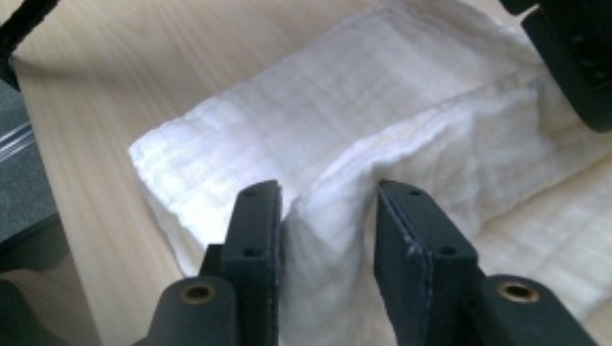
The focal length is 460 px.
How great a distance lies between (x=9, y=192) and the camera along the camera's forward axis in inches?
44.42

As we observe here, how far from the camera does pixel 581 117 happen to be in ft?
0.43

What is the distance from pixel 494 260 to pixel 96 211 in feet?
0.50

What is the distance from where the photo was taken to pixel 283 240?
95 millimetres

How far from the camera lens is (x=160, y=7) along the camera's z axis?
0.26 meters

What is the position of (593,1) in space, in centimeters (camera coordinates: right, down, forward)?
(6.9, -4.1, 11.5)

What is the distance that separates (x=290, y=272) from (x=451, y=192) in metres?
0.06

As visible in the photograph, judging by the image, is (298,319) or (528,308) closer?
(528,308)

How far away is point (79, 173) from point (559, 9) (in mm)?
188

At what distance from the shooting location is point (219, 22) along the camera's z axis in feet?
0.79

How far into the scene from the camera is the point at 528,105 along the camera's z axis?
0.459 feet

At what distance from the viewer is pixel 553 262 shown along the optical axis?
141 millimetres

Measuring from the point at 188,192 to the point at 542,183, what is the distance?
11.5 centimetres

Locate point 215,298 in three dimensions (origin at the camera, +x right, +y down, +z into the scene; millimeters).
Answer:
(-13, 18, 66)

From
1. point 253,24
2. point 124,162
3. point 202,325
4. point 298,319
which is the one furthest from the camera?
point 253,24

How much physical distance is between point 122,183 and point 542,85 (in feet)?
0.53

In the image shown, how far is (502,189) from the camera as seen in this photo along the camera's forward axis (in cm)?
14.5

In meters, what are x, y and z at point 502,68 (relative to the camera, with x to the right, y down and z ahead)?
(0.074, -0.039, 0.178)

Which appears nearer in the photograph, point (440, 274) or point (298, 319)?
point (440, 274)

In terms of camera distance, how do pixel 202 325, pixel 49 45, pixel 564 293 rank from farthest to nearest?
pixel 49 45, pixel 564 293, pixel 202 325

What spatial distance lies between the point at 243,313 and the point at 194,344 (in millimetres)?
16

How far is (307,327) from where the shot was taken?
0.09 m

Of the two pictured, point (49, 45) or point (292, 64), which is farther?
point (49, 45)
